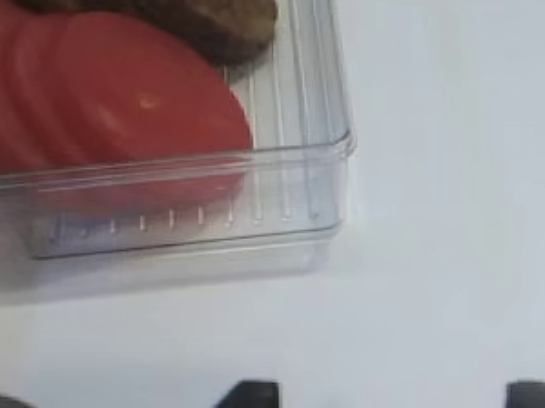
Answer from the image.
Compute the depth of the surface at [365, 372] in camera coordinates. 30.2 cm
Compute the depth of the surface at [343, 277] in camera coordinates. 32.9 cm
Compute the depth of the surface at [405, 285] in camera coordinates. 32.4 cm
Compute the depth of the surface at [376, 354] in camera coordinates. 30.6 cm
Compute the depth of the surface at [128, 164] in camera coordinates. 30.8 cm
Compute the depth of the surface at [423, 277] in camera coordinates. 32.5 cm
